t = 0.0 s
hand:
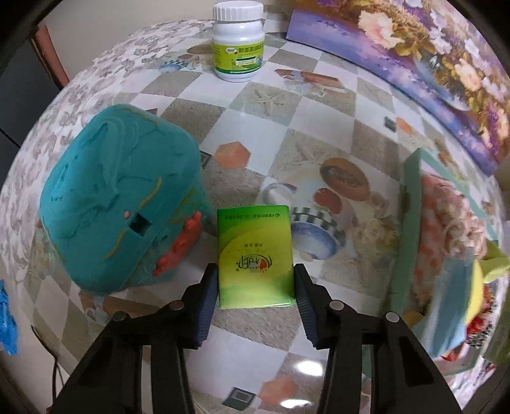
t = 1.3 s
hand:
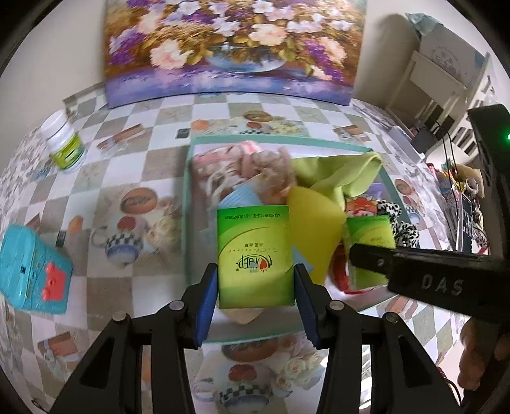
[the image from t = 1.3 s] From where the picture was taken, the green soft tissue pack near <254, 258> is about 113 mm away.
